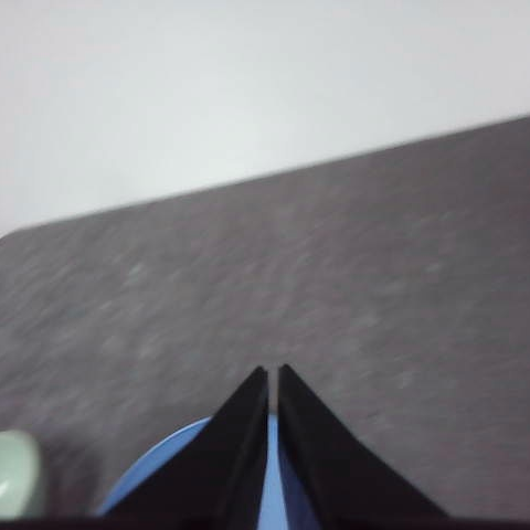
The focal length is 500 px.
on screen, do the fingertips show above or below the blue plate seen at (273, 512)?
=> above
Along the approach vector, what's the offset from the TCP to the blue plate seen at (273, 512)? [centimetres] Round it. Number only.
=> 17
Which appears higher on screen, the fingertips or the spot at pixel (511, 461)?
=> the fingertips
